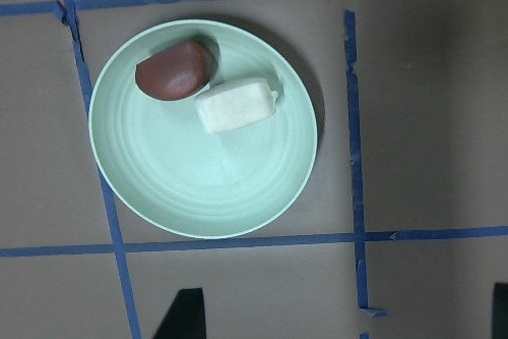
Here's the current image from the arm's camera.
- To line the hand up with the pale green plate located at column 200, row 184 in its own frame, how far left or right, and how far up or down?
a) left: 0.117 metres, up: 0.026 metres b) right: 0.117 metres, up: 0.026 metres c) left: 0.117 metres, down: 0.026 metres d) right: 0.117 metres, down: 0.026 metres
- c)
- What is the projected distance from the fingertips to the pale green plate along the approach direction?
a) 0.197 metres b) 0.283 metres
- b)
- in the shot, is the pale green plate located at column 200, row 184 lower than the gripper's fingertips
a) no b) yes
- a)
